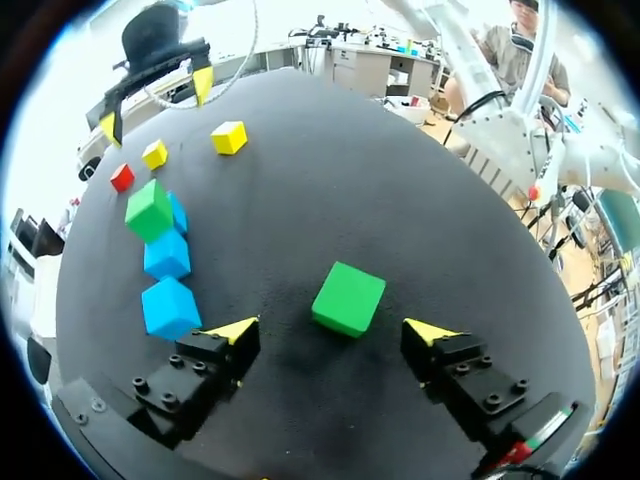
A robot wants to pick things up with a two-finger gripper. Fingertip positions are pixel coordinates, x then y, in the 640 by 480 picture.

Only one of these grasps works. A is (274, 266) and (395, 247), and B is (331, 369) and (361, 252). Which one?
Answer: B

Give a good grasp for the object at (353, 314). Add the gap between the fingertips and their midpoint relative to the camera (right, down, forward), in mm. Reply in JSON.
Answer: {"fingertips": [[308, 289], [384, 323]], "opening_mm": 53, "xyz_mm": [10, 39, 127]}

